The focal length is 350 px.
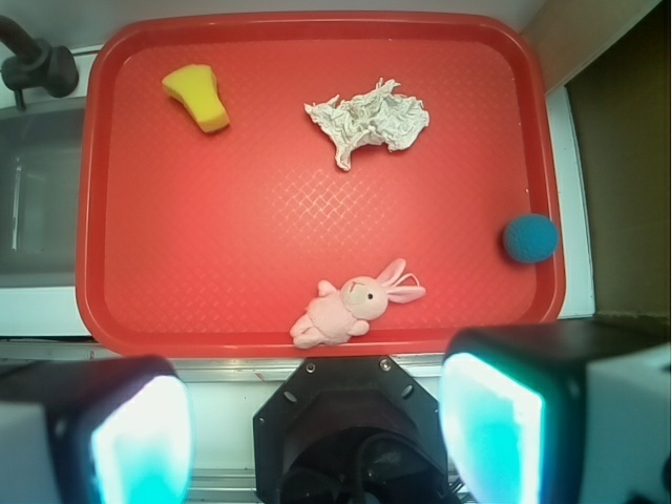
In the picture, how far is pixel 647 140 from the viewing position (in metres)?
0.241

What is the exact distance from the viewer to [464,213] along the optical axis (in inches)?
11.68

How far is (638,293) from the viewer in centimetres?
26.1

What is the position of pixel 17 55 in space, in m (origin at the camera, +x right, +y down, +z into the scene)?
(-0.263, -0.176, 0.264)

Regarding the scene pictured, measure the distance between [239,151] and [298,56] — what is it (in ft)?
0.342

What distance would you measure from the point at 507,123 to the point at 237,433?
359mm

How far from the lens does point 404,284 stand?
0.945 feet

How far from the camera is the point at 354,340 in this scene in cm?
27.6

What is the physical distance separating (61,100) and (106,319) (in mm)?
215

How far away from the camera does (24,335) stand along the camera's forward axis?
0.941ft

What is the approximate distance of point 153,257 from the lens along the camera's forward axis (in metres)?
0.289

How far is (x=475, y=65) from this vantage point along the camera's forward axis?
12.20 inches

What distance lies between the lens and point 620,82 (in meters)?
0.258

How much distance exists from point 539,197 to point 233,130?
0.273 m

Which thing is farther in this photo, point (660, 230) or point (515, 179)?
point (515, 179)

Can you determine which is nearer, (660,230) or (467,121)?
(660,230)

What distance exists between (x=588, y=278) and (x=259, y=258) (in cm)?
29.8

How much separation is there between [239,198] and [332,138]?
94 millimetres

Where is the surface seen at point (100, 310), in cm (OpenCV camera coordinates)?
(-18.2, 4.4, 27.9)

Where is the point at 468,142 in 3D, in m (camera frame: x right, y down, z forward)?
(0.133, -0.102, 0.303)

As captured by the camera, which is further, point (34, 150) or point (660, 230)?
point (34, 150)
